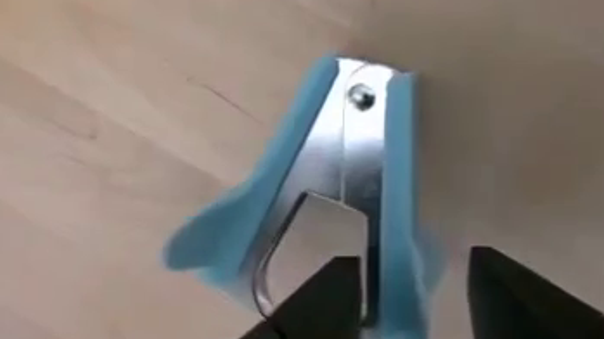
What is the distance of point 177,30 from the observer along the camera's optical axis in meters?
0.13

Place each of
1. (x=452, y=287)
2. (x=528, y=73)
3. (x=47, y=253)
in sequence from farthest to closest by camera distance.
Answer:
(x=47, y=253), (x=452, y=287), (x=528, y=73)

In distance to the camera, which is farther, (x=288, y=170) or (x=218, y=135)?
(x=218, y=135)

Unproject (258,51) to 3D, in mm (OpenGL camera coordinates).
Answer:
(-9, 26, -125)

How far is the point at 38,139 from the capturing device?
16.9 cm

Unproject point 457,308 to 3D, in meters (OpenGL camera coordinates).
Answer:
(0.039, -0.035, -0.138)

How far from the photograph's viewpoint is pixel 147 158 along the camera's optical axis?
0.15 metres

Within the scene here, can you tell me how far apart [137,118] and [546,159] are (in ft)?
0.33

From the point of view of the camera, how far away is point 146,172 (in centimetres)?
15.8

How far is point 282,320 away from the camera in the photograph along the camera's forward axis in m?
0.07

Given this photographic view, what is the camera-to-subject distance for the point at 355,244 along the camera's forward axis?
5.02 inches

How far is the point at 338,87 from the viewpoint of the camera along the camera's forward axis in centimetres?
11.0

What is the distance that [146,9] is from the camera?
131 mm

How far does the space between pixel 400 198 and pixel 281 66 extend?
41 millimetres

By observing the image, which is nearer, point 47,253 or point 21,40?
point 21,40

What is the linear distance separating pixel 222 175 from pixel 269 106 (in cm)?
2.6

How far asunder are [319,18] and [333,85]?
15 mm

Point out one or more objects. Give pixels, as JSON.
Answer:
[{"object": "blue staple remover", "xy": [321, 198]}]
